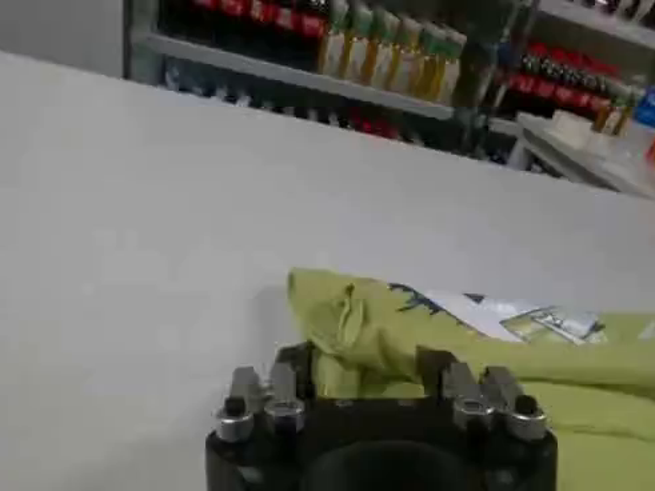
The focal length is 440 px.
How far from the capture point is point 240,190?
1.271 ft

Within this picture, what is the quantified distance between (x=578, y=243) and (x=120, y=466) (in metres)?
0.488

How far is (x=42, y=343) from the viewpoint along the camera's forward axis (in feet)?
0.677

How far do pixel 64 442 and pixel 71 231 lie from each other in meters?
0.153

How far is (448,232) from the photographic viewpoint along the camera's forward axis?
42.0 centimetres

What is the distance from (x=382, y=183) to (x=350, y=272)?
193 mm

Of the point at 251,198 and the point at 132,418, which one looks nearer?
the point at 132,418

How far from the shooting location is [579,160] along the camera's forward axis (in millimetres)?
961

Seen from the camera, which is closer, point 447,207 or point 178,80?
point 447,207

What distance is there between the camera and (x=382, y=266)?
340 millimetres

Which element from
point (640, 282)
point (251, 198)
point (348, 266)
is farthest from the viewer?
point (640, 282)

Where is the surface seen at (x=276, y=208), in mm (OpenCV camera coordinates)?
(-42, -31, 375)

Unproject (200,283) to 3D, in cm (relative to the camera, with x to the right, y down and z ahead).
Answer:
(-7.7, 2.3, 27.0)

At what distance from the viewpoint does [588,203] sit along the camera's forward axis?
0.619 meters

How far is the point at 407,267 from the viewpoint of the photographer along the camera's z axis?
34.7 cm

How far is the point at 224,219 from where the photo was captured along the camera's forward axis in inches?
13.41

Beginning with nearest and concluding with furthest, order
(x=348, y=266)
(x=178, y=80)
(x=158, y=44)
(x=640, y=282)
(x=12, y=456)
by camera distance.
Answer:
(x=12, y=456) → (x=348, y=266) → (x=640, y=282) → (x=158, y=44) → (x=178, y=80)

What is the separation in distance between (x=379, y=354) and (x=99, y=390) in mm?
131

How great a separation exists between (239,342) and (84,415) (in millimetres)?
78

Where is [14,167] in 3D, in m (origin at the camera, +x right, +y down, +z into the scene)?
(-0.232, -0.058, 0.331)

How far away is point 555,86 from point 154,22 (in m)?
1.189

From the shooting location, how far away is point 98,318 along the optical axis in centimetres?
22.8

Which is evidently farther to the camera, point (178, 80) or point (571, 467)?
point (178, 80)
